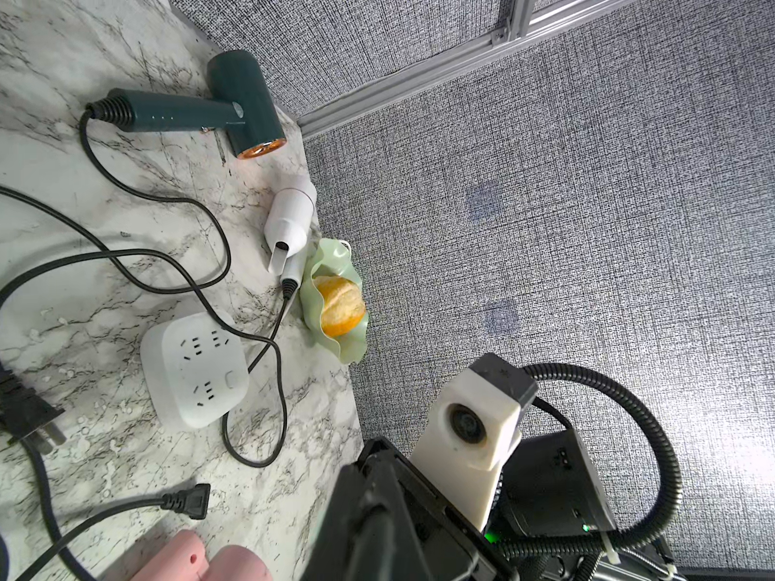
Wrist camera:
A robot must accept the correct claim about distance to the camera. Which does it accept: the green blow dryer at pixel (239, 112) is nearer or the black plug at pixel (188, 503) is nearer? Answer: The black plug is nearer.
Using the usual image convention with the origin at the top-left corner, which has a greater row index: the black plug at pixel (188, 503) or the green blow dryer at pixel (239, 112)? Answer: The black plug.
Which is nearer to bumping into the bottom border of the picture: the white power strip at pixel (194, 366) or the green blow dryer at pixel (239, 112)? Answer: The white power strip.
